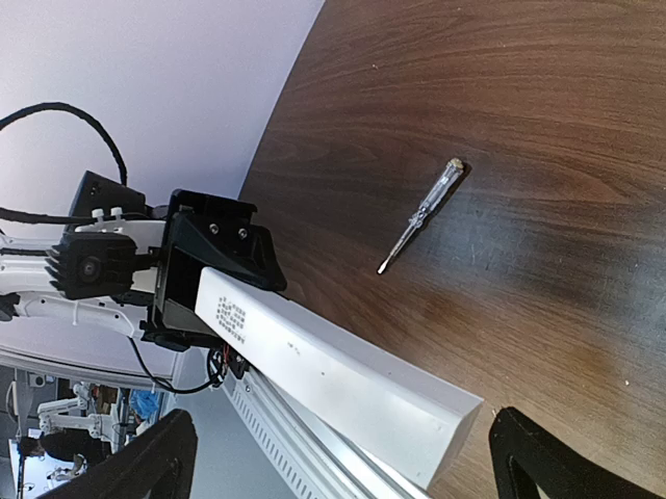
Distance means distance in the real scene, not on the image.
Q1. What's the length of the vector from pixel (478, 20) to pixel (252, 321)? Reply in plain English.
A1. approx 392 mm

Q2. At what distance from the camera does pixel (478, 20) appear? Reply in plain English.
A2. 323 mm or so.

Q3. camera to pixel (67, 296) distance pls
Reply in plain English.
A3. Close to 153 mm.

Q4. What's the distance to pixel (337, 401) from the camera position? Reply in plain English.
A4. Approximately 111 mm.

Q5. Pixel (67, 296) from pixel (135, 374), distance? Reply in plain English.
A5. The distance is about 649 mm.

